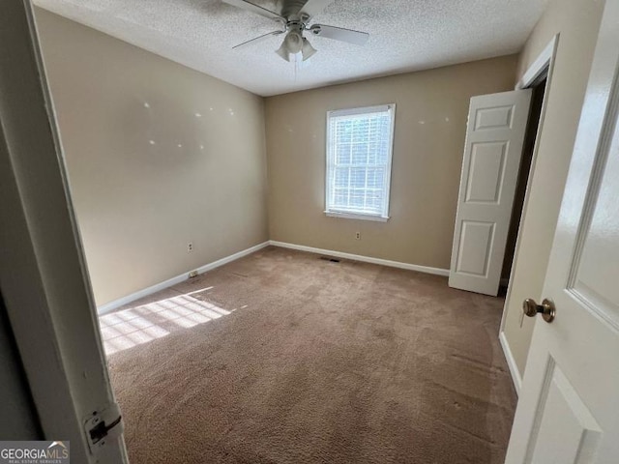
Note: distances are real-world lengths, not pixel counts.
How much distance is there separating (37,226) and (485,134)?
3.16 m

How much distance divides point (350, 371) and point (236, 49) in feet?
9.71

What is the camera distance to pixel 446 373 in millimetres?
1749

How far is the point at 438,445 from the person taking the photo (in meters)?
1.30

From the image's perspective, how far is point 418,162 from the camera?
3203 mm

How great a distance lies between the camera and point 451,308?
8.38 feet

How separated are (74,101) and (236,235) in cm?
227

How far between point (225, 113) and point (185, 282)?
225 cm

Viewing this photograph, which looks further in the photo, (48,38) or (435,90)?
(435,90)

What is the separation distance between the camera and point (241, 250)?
4043 mm

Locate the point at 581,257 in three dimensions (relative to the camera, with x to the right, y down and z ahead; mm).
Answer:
(678, 64, 644)

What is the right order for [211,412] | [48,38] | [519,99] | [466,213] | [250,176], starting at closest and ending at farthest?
[211,412]
[48,38]
[519,99]
[466,213]
[250,176]

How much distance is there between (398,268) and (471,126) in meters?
1.89

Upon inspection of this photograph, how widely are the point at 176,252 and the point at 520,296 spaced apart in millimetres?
3313

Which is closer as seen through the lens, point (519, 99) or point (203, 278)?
point (519, 99)

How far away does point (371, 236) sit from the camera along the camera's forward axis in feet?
12.2

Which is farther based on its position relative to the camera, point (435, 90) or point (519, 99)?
point (435, 90)

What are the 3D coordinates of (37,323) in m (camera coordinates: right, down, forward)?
(-0.35, 0.12, 0.33)

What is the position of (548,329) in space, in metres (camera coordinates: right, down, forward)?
(0.69, 0.28, 0.75)

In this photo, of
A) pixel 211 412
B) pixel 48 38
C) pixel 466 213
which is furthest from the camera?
pixel 466 213

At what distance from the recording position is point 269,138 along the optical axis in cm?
418

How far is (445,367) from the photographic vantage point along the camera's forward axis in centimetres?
180

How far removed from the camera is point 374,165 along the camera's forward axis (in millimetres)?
3486
